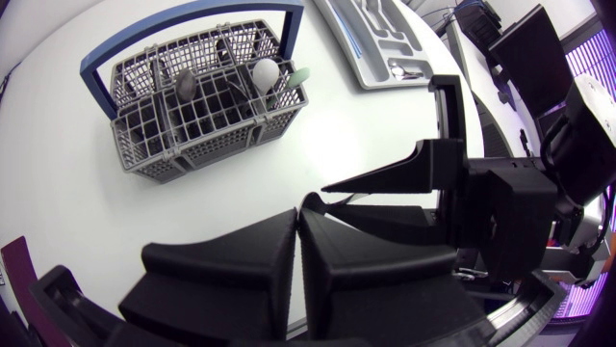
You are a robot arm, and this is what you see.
Q1. The dark spoon located at (185, 86) closer than 30 cm to the lens?
A1. yes

Q2. In this image, is pixel (363, 40) over 30 cm away from the camera?
A2. yes

Q3. Estimate the distance from the camera to the green handle located at (295, 74).
A3. 22.6 cm

Q4. Tell me the distance from the viewpoint to pixel (310, 108).
A4. 38.2 cm

Q5. how far away is the pale spoon located at (265, 70) from the camera in this shot
A5. 20.7 cm

Q6. How far away does pixel (126, 83) sit from the point where this was shot?
A6. 18.6 cm

Q7. Is pixel (174, 12) nearer the camera than pixel (337, 106) is?
A7. yes

Q8. Could you check if pixel (311, 22) is closer to the camera than 80 cm?
A8. yes

